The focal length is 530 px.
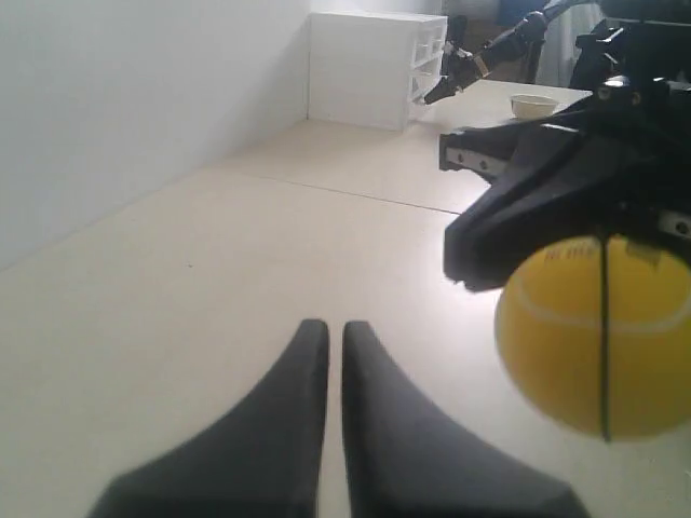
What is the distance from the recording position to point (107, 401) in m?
0.408

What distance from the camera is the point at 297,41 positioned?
1.061 m

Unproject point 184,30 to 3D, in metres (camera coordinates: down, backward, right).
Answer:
(-0.282, -0.739, -0.220)

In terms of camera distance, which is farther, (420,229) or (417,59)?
(417,59)

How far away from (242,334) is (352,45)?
786mm

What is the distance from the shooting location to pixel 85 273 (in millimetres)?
572

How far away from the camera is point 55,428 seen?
38.3cm

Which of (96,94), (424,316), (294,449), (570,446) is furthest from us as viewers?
(96,94)

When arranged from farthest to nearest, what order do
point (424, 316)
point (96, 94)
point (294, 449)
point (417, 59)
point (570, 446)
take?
point (417, 59) → point (96, 94) → point (424, 316) → point (570, 446) → point (294, 449)

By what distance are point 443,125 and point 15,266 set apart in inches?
35.85

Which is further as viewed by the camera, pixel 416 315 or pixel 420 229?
pixel 420 229

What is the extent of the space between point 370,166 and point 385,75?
0.913ft

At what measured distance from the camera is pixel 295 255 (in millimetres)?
631

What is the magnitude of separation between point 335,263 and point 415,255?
10.1 centimetres

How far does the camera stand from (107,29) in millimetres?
615

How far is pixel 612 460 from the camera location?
383 mm

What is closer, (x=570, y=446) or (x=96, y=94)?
(x=570, y=446)

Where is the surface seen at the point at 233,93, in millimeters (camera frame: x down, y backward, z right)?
(-238, -895, -184)

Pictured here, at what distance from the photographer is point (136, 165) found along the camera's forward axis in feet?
2.370

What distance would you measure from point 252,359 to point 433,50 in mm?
962

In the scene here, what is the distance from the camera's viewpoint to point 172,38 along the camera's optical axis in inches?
28.33

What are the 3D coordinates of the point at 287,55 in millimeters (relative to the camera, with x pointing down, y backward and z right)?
(-349, -1039, -108)

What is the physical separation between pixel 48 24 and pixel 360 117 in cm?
71.1
